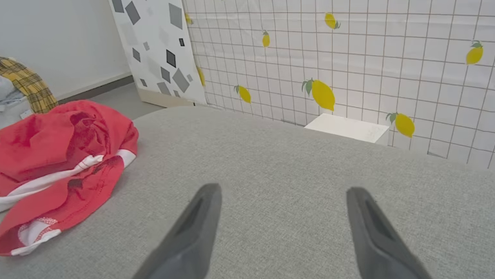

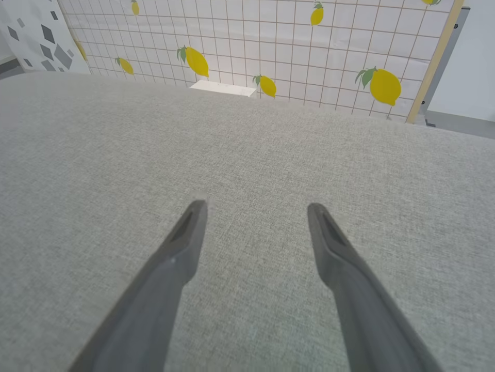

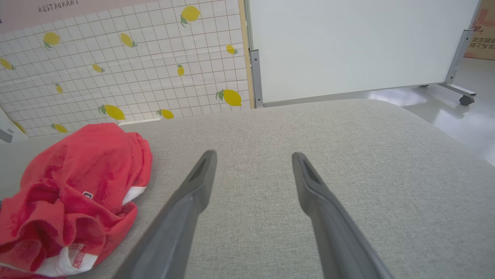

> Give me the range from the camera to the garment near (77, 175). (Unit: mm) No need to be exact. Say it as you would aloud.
one hundred seventy-three millimetres
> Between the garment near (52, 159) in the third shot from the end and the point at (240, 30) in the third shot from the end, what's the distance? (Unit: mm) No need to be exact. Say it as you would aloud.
eight hundred fifty-three millimetres
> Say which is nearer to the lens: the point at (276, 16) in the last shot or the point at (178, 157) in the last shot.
the point at (178, 157) in the last shot
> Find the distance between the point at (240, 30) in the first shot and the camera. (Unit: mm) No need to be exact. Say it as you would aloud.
one thousand ninety-one millimetres
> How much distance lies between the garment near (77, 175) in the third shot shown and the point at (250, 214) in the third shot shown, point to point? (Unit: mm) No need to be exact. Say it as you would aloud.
one hundred sixty-nine millimetres
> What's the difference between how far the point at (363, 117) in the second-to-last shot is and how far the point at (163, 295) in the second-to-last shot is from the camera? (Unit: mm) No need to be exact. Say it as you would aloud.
two hundred one millimetres
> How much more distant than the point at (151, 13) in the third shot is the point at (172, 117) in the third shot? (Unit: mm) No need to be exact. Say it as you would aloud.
two hundred forty-six millimetres
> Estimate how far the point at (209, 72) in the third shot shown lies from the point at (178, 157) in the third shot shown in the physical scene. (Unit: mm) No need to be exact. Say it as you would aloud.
six hundred forty-three millimetres
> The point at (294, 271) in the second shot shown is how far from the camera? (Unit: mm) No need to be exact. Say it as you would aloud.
one hundred thirty-five millimetres
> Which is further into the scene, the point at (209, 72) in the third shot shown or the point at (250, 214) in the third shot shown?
the point at (209, 72) in the third shot shown
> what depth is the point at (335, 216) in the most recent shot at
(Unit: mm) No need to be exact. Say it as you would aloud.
sixty-eight millimetres
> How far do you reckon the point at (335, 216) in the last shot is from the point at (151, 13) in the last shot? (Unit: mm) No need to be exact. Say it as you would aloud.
nine hundred eleven millimetres
